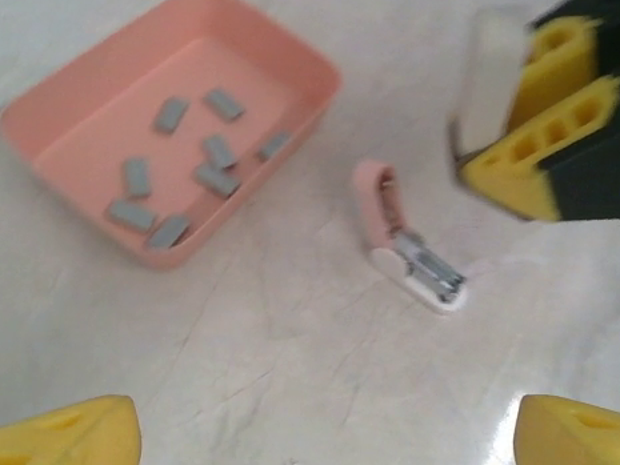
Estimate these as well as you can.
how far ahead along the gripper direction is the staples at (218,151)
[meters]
0.264
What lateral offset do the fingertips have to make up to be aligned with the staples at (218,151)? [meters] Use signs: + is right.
-0.069
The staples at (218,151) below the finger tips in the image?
no
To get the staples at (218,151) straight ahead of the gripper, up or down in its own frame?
down
